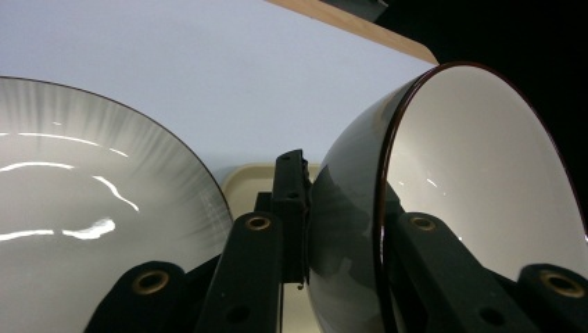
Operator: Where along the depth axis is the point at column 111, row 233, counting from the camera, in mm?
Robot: 156mm
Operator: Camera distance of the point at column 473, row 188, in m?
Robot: 0.175m
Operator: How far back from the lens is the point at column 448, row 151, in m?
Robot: 0.173m
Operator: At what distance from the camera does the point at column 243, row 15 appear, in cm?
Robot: 32.9cm
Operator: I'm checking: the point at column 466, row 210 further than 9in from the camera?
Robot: No
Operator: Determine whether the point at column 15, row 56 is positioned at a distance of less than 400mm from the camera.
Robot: Yes
